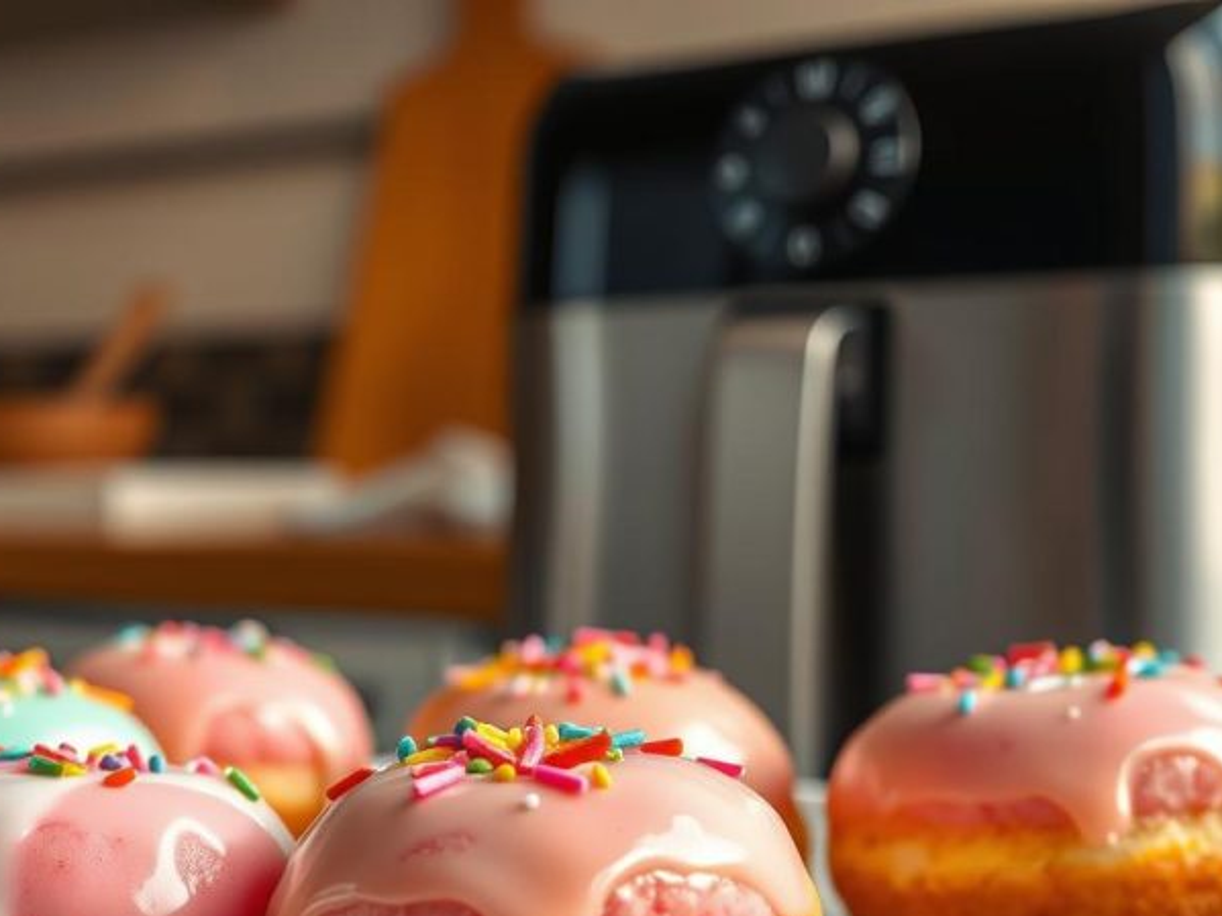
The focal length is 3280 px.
Can you tell how far the air fryer handle is from the camera?
89.4 centimetres
What's the z-distance of the surface at <951, 441> from the camera?
89.4 centimetres
What is the depth value of the surface at <417, 912>?
48.9 centimetres
depth from camera for the surface at <1033, 606>
88.2 centimetres
What's the range from the camera to the surface at <188, 731>?
64.7 centimetres
